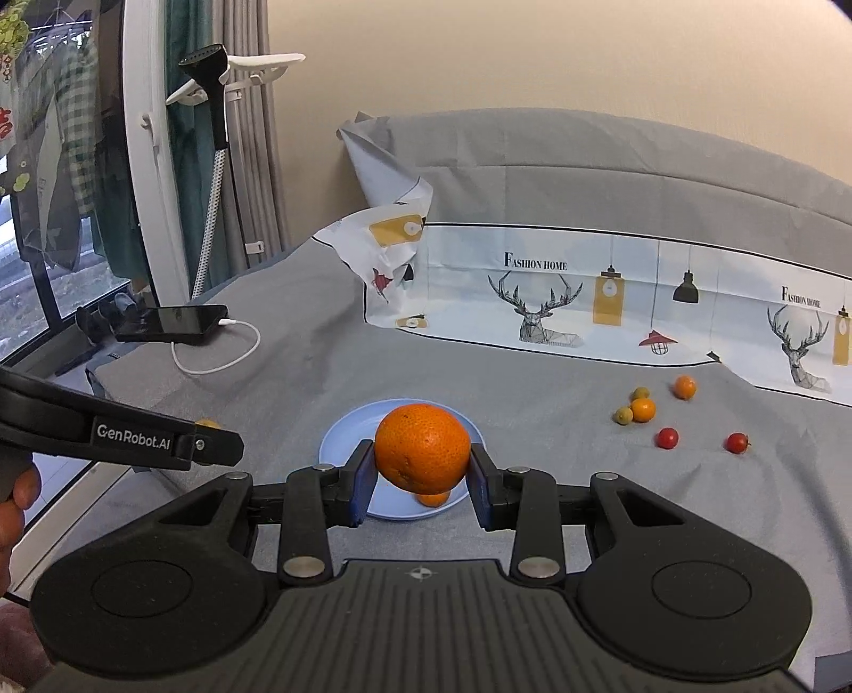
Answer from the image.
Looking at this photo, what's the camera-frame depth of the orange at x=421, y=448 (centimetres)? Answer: 12.0 cm.
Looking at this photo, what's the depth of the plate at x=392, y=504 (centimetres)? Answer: 40.7 cm.
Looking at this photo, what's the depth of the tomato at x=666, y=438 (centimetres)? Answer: 44.8 cm.
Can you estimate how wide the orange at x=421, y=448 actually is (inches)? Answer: 1.2 in.
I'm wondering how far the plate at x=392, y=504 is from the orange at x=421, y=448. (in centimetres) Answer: 31.6 cm.
